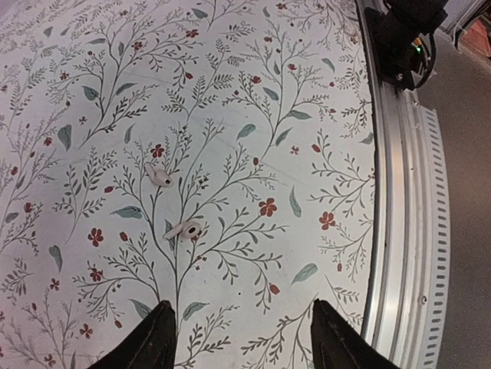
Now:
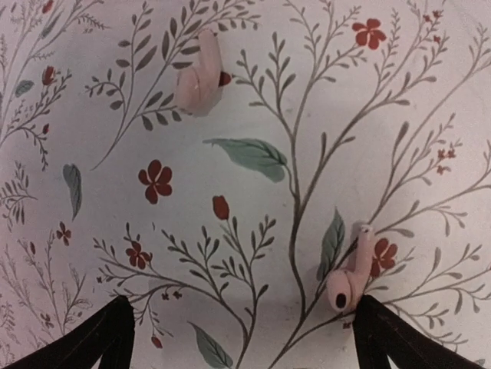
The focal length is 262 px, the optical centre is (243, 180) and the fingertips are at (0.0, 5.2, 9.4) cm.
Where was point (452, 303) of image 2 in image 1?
[249, 238]
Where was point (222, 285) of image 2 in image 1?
[135, 270]
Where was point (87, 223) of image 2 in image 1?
[67, 271]
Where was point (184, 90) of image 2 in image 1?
[97, 197]
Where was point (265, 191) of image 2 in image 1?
[137, 223]
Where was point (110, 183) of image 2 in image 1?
[75, 246]
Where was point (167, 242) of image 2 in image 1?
[107, 261]
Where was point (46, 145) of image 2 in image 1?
[35, 242]
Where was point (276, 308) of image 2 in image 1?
[161, 271]
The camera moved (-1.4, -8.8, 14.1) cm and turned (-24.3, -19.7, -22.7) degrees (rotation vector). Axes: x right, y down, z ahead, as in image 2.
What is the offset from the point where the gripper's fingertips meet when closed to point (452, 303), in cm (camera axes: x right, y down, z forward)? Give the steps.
In image 1: (249, 238)
Lens distortion: too large to triangulate
Estimated depth ≈ 8.6 cm
Right of the camera ≈ 9.8 cm
Down from the camera ≈ 5.7 cm
Offset = (right, down, depth) − fingertips = (9.8, 5.7, 8.6) − (0.0, 5.2, 9.4) = (9.8, 0.5, -0.8) cm
If I closed now, would that point be between the fingertips? no
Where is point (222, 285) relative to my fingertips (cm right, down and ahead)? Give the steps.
In image 1: (135, 270)
Lens distortion: large, but it has little effect on this depth
Corrected for the turn = (135, 270) rotated by (24.3, 19.7, 22.7) degrees = (229, 128)
Parallax in y = 128 − 285 = -157 px
Pixels from centre = 128 − 180 = -52 px
Depth = (focal length × move down − pixels from centre × move ahead) / parallax = (262 × (-8.8) − (-52) × 14.1) / (-157) = (-2305.6 − (-733.2)) / (-157) = -1572.4 / (-157) = 10.0 cm
Right of the camera ≈ -0.8 cm
Down from the camera ≈ 4.3 cm
Offset = (right, down, depth) − fingertips = (-0.8, 4.3, 10.0) − (0.0, 5.2, 9.4) = (-0.8, -0.9, 0.6) cm
If I closed now, would that point be between the fingertips? maybe
